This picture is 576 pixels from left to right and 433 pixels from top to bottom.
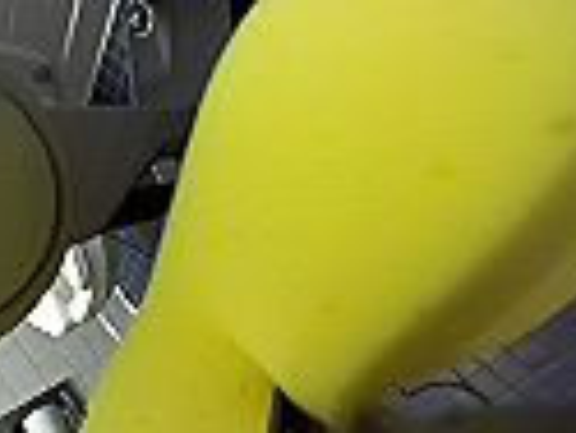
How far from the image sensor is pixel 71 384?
1.026 metres

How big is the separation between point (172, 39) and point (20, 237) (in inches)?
21.29

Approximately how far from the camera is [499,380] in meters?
0.794

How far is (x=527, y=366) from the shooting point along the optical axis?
767mm

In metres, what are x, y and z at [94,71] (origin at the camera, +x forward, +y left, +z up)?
(1.093, 0.551, 0.415)

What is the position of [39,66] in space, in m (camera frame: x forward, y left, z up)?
(0.935, 0.617, 0.373)

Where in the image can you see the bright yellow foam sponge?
(384,195)

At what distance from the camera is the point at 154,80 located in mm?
646

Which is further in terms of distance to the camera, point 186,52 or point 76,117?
point 186,52

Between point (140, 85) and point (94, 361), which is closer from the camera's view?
point (140, 85)

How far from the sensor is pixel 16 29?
0.882 meters

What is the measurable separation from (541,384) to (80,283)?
839mm

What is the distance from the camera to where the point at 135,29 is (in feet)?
2.125

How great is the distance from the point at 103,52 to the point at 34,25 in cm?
17.9

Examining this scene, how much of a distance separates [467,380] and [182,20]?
82.7 centimetres

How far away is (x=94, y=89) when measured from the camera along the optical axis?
1097 millimetres

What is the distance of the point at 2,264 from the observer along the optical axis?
0.153 meters

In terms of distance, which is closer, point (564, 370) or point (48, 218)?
point (48, 218)
